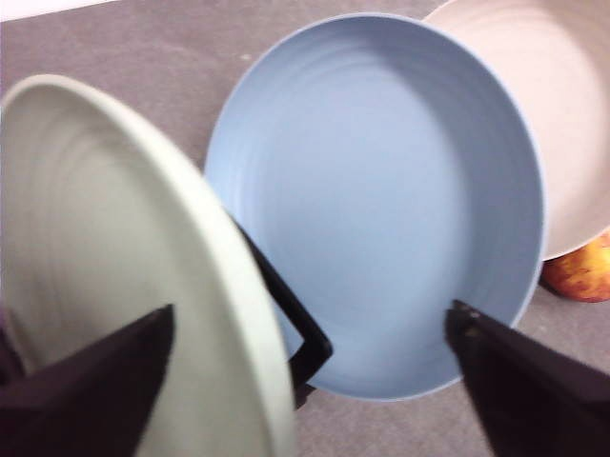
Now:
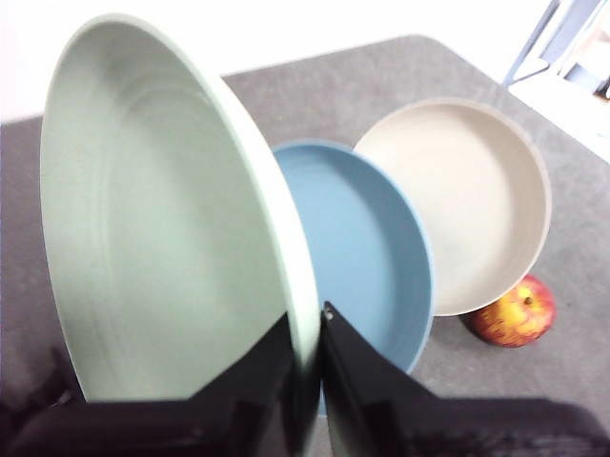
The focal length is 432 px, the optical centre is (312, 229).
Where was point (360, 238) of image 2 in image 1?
[425, 159]
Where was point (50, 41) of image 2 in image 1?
out of view
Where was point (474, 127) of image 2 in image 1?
[564, 16]
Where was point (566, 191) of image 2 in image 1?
out of view
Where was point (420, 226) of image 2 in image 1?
[530, 131]
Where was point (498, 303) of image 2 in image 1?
[586, 248]
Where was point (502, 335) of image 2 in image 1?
[586, 288]
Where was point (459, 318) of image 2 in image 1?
hidden
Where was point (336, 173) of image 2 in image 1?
[393, 67]
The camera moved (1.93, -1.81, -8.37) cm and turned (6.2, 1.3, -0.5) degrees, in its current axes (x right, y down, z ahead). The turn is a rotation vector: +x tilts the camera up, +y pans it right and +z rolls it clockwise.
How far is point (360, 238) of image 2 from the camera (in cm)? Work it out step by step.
Match in image 1: (425, 159)
Lens distortion: small
Corrected for the turn = (425, 159) rotated by (-6.2, -1.3, 0.5) degrees = (414, 208)
Disparity in x = 414 - 360 = 54 px
Pixels from centre = 414 - 312 = 102 px
Depth = (focal length * move right - pixels from centre * move ahead) / disparity = (432 * 1.93 - 102 * (-8.37)) / 54 = (833.76 - (-853.74)) / 54 = 1687.5 / 54 = 31.2 cm
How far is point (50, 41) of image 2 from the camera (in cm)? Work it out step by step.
Match in image 1: out of view, so can't triangulate
Depth by eye: about 46.1 cm
